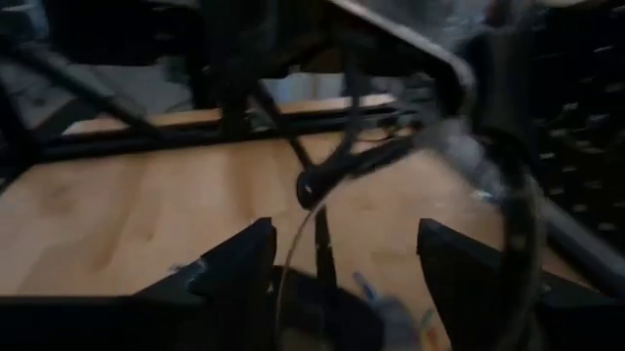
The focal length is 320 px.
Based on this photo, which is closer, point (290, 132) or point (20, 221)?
point (20, 221)

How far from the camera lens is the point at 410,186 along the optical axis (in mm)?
493

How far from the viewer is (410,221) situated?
42.4 centimetres

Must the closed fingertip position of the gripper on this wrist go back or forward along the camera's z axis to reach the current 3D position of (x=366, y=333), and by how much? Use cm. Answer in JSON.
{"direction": "forward", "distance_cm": 14.3}

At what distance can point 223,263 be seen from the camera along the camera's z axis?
72 millimetres

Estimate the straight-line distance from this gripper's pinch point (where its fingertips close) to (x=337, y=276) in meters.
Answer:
0.258

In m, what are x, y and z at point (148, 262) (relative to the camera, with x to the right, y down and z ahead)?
(-0.193, 0.099, 0.368)

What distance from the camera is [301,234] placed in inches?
15.96

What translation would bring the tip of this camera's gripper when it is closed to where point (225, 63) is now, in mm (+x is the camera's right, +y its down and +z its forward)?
(-50, -68, 30)

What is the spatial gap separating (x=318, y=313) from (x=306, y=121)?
463mm

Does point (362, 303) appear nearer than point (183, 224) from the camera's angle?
Yes

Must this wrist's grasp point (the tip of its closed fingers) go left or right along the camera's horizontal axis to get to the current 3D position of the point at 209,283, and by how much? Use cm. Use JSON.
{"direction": "left", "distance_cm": 3.2}

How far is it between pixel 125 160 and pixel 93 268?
260mm

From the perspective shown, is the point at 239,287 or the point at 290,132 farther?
the point at 290,132

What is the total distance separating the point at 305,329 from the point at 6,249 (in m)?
0.394

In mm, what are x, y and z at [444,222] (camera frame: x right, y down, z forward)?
(173, 60, 424)

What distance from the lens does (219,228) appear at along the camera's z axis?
415mm

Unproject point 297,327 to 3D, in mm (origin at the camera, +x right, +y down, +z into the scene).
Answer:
(-15, 124, 264)

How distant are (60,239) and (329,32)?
1.494 feet

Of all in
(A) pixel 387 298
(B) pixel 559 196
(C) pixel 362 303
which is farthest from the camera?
(B) pixel 559 196

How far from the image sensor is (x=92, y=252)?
38.2 centimetres

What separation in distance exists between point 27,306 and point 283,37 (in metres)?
0.109

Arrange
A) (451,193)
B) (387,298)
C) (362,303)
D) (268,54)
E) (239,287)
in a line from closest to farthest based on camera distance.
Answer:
(239,287) → (268,54) → (362,303) → (387,298) → (451,193)

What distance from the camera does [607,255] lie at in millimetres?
339

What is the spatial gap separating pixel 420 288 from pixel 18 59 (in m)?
0.651

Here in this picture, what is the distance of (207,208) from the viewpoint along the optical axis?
452 millimetres

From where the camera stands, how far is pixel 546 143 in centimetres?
39.1
